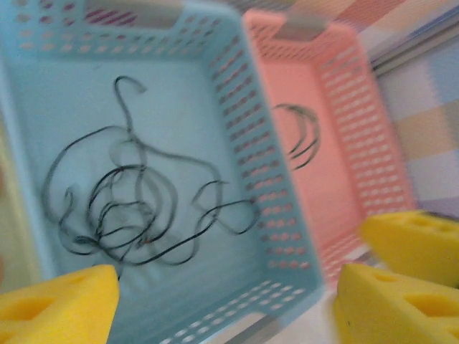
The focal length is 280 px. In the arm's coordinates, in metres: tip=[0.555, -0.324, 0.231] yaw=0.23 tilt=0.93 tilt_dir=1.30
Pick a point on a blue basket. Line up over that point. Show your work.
Blue basket: pixel (62, 61)
Going straight down, the gripper lands at: (108, 273)
Gap right in the picture ~ -0.066 m
Gap up in the picture ~ 0.185 m
Picture right, in the arm's axes = (cos(yaw), sin(yaw)) = (cos(0.23), sin(0.23)) = (0.974, 0.228)
Picture up, in the arm's axes = (-sin(yaw), cos(yaw)) = (-0.228, 0.974)
Move = gap right * picture right + gap up * picture up = -0.066 * (0.974, 0.228) + 0.185 * (-0.228, 0.974) = (-0.106, 0.165) m
Goal = tip + move = (0.555, -0.324) + (-0.106, 0.165) = (0.449, -0.159) m
Length of the move = sqrt((-0.106)**2 + 0.165**2) = 0.196 m
Lined up before moving (within 0.02 m)? 0.196 >= 0.02, so no
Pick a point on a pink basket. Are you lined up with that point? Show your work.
Pink basket: pixel (354, 179)
Going straight down, the gripper lands at: (108, 273)
Gap right in the picture ~ 0.340 m
Gap up in the picture ~ 0.132 m
Picture right, in the arm's axes = (cos(yaw), sin(yaw)) = (cos(0.23), sin(0.23)) = (0.974, 0.228)
Picture up, in the arm's axes = (-sin(yaw), cos(yaw)) = (-0.228, 0.974)
Move = gap right * picture right + gap up * picture up = 0.340 * (0.974, 0.228) + 0.132 * (-0.228, 0.974) = (0.301, 0.206) m
Goal = tip + move = (0.555, -0.324) + (0.301, 0.206) = (0.856, -0.118) m
Length of the move = sqrt(0.301**2 + 0.206**2) = 0.365 m
Lined up (within 0.02 m)? 0.365 >= 0.02, so no
